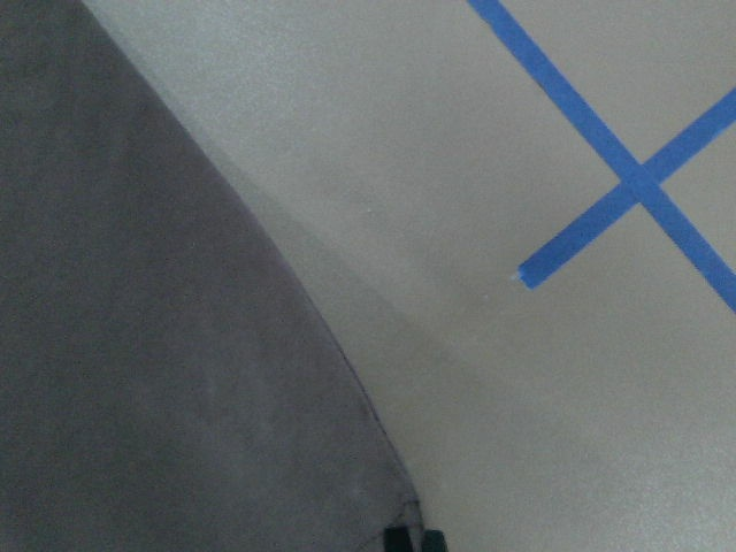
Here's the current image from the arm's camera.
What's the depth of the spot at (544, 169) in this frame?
20.5cm.
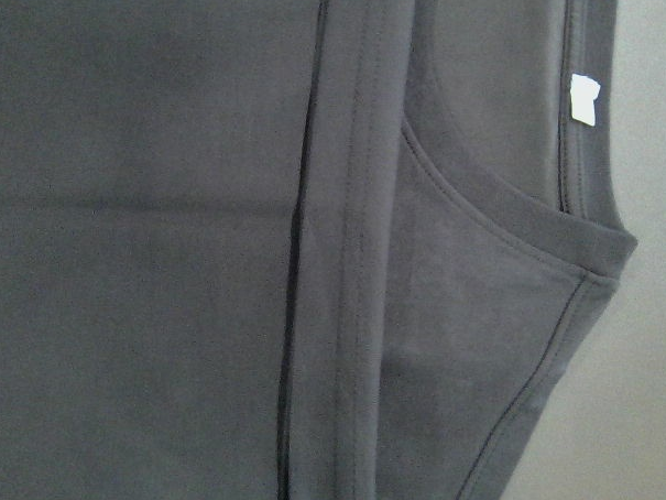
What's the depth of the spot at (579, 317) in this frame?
19.6cm.
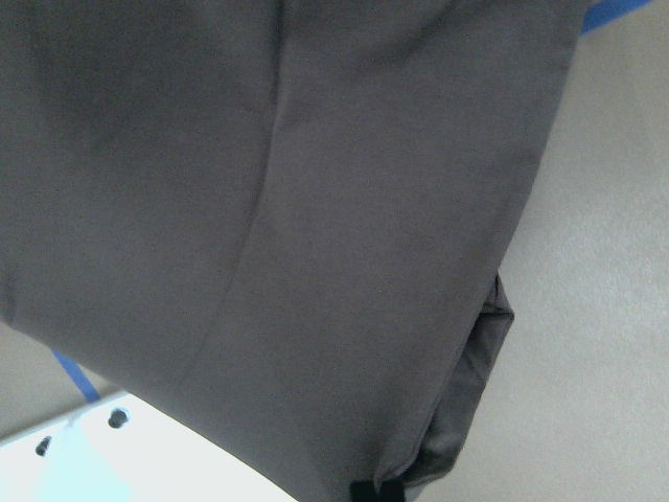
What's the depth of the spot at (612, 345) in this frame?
25.9cm.
